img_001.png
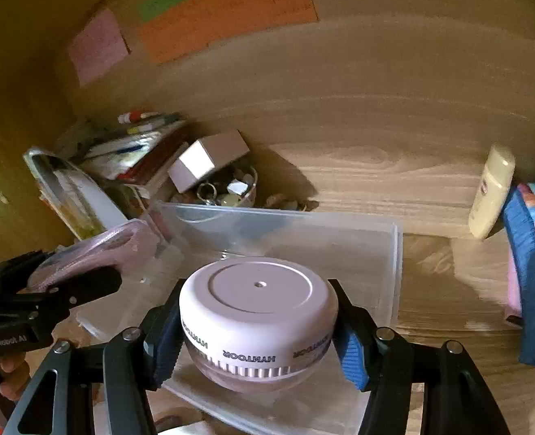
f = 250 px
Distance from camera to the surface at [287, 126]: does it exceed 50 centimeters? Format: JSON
{"value": false}
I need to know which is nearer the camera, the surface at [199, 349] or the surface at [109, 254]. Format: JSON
{"value": "surface at [199, 349]"}
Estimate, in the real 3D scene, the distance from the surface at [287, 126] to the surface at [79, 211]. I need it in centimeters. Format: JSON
{"value_cm": 33.0}
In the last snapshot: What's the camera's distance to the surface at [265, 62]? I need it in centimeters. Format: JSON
{"value_cm": 21.7}
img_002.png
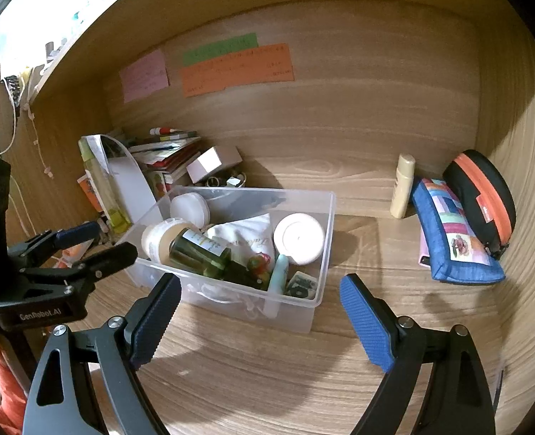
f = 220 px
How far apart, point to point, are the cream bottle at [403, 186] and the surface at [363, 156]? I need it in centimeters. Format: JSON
{"value_cm": 8.5}
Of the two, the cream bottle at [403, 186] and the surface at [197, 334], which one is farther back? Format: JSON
{"value": "cream bottle at [403, 186]"}
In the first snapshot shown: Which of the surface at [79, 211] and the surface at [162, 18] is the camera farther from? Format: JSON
{"value": "surface at [79, 211]"}
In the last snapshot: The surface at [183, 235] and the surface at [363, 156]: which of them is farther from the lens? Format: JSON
{"value": "surface at [363, 156]"}
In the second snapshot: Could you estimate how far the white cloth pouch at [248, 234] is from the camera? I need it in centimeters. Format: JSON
{"value_cm": 24.6}
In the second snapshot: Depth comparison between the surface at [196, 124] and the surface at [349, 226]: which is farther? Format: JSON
{"value": "surface at [196, 124]"}
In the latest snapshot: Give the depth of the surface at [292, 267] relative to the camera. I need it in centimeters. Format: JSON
{"value_cm": 26.7}
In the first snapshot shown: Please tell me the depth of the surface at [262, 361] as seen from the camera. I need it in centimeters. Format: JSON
{"value_cm": 6.6}
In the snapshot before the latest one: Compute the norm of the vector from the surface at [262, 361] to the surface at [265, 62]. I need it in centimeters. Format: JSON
{"value_cm": 24.9}
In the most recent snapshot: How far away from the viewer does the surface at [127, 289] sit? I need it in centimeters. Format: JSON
{"value_cm": 27.2}
